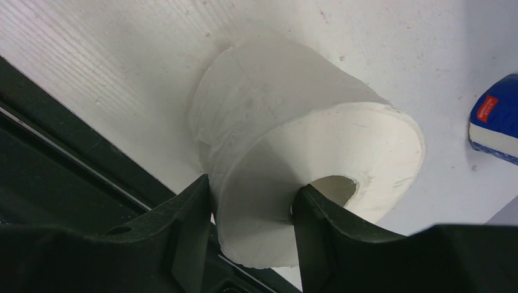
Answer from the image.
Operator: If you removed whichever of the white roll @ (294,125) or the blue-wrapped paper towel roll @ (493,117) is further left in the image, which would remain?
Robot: the blue-wrapped paper towel roll
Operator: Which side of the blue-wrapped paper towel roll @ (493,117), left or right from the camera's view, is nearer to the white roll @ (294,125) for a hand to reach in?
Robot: left
